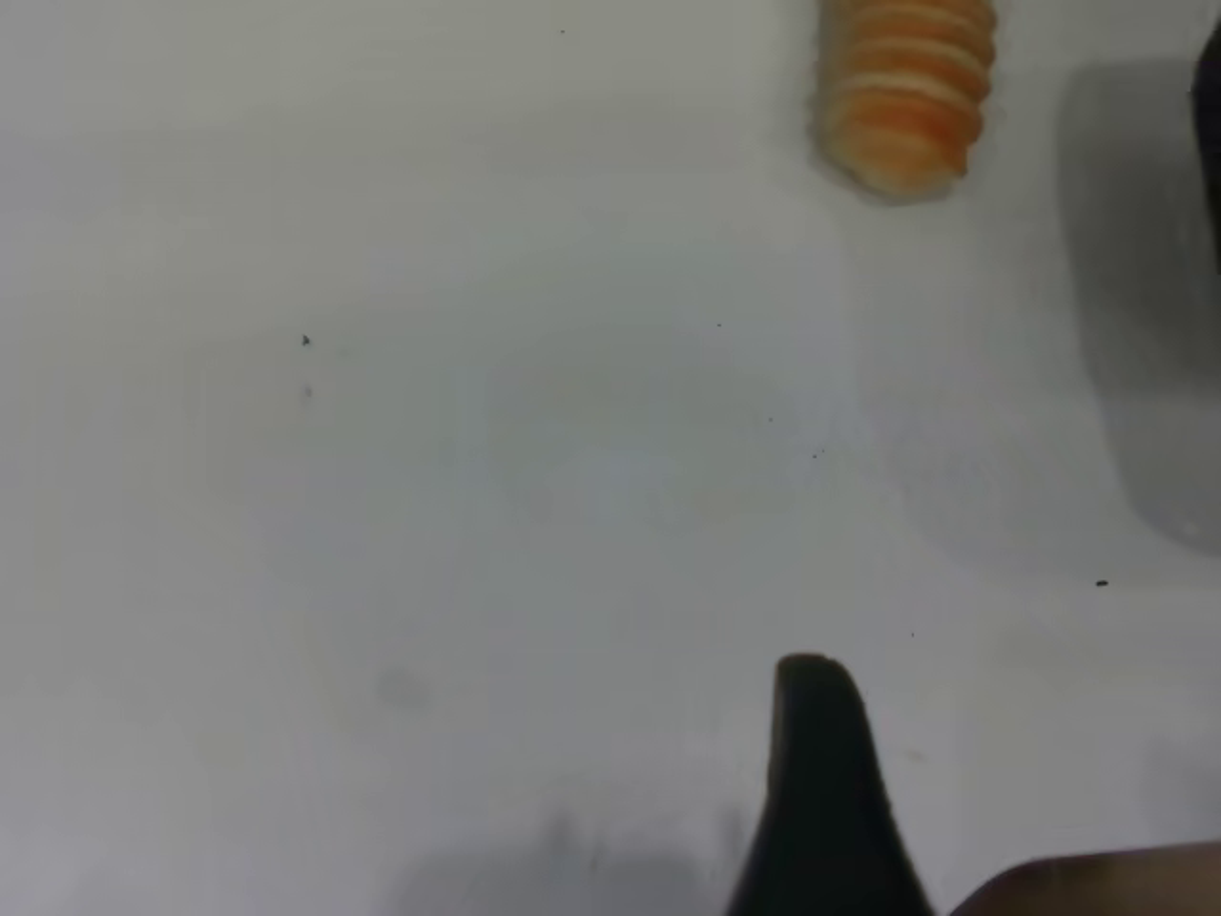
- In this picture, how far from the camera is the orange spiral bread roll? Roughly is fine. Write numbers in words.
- forty-two centimetres
